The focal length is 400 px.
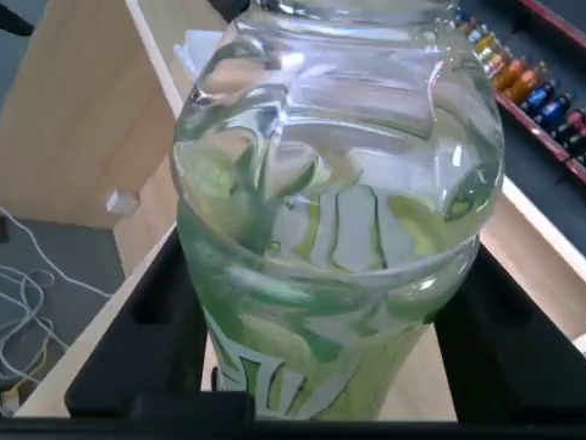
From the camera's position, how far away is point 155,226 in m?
1.312

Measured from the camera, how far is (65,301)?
3.961 ft

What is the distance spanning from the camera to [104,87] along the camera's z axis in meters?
1.061

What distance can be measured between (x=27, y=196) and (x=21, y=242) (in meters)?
0.153

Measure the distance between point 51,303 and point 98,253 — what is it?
248 mm

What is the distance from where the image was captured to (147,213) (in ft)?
4.449

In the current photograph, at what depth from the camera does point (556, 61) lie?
6.084 ft

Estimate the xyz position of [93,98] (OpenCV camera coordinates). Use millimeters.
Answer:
(-539, -328, 1072)

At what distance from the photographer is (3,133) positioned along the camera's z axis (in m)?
1.054

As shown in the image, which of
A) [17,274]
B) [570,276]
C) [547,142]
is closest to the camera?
[570,276]

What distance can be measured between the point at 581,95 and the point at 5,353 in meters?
2.345

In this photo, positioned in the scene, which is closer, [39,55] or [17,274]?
[39,55]

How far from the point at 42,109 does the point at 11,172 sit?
0.797 feet

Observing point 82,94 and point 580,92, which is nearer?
point 82,94

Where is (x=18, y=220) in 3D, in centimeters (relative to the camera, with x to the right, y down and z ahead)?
(-88.9, 0.2, 128.4)

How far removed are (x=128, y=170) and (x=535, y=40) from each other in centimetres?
192.7

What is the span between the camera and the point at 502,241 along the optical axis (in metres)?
0.668

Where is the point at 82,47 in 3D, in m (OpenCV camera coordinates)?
(-0.514, -0.422, 0.967)

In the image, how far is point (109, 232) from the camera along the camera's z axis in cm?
147.5

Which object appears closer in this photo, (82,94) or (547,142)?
(82,94)

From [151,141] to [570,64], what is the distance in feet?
6.074

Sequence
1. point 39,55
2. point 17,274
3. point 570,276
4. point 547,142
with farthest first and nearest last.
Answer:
point 547,142, point 17,274, point 39,55, point 570,276

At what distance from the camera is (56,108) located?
1.056 metres
